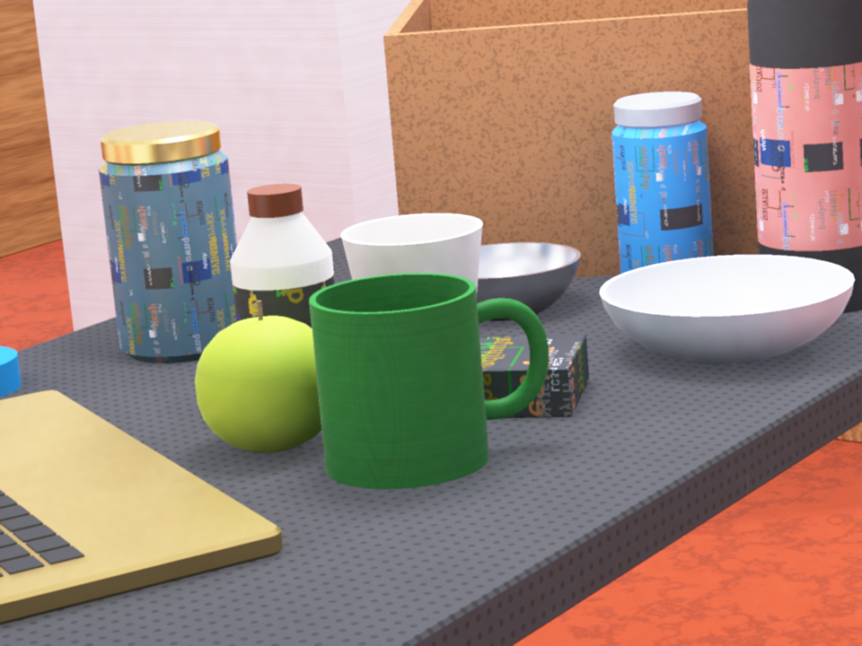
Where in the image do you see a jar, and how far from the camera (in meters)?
(169, 238), 1.376 meters

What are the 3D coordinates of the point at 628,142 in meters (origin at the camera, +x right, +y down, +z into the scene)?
(0.125, -0.114, 1.452)

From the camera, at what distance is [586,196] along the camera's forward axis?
4.988 ft

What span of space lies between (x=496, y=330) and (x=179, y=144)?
0.738ft

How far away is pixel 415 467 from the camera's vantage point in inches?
44.30

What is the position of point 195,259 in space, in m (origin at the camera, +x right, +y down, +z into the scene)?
(-0.142, -0.038, 1.383)

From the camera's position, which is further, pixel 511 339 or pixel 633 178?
pixel 633 178

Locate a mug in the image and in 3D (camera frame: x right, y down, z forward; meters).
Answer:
(410, 378), at (-0.010, 0.027, 1.114)

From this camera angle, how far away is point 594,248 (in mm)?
1529

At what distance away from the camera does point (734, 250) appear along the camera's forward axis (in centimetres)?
152.1

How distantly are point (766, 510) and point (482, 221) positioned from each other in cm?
146.8

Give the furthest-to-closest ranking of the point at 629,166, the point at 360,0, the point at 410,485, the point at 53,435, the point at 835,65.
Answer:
the point at 360,0 > the point at 629,166 > the point at 835,65 > the point at 53,435 > the point at 410,485

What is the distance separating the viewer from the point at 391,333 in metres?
1.11

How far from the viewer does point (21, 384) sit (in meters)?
1.38

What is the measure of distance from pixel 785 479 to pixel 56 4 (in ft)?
3.83

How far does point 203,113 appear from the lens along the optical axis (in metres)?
3.00

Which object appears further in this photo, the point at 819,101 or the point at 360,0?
the point at 360,0

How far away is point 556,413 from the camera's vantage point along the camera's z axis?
1222mm

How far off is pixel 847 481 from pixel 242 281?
1873 millimetres
